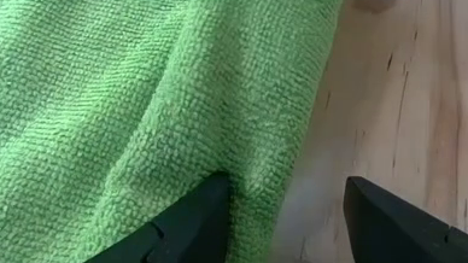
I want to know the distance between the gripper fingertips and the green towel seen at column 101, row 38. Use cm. Something like 9.3 centimeters.
